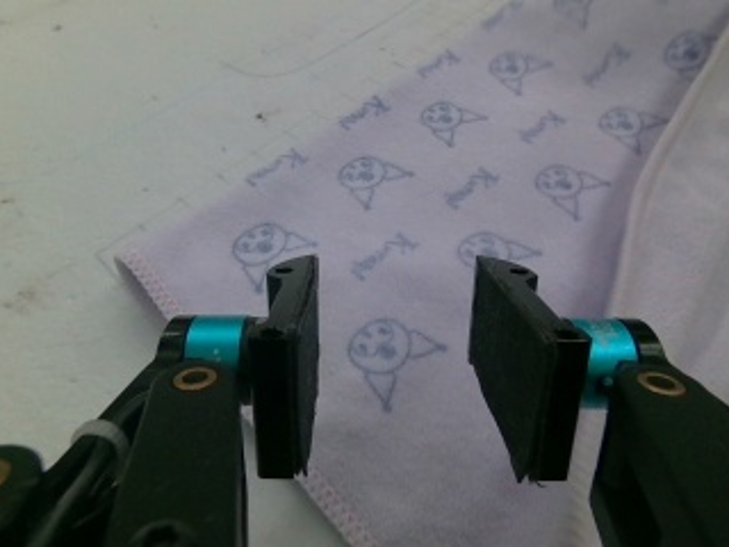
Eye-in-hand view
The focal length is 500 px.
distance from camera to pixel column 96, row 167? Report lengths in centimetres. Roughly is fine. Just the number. 21
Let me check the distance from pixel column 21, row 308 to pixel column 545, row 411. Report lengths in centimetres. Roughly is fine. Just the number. 18
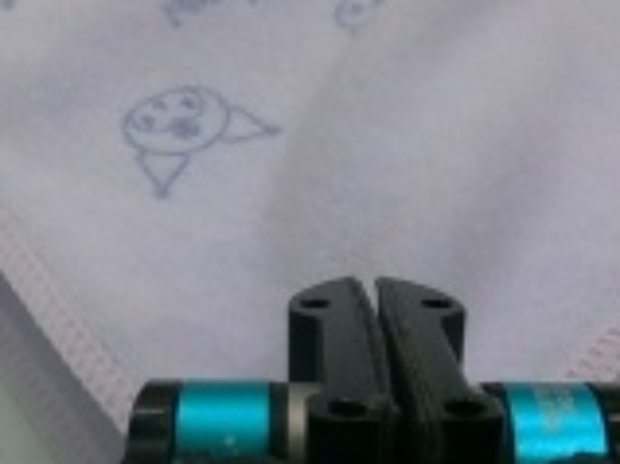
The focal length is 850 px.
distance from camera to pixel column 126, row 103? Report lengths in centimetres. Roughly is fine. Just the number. 18
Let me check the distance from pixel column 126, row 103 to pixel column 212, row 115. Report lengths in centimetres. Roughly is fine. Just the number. 2
